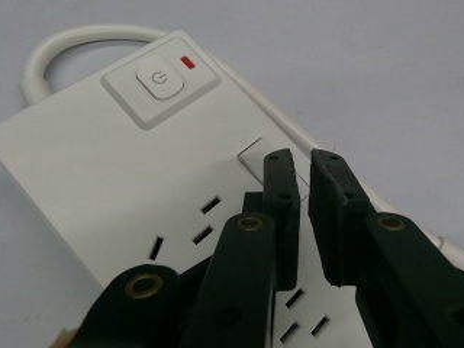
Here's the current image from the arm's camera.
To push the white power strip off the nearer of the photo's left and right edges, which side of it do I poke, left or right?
right
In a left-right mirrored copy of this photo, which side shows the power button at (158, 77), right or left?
right
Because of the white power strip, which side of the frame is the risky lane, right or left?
left
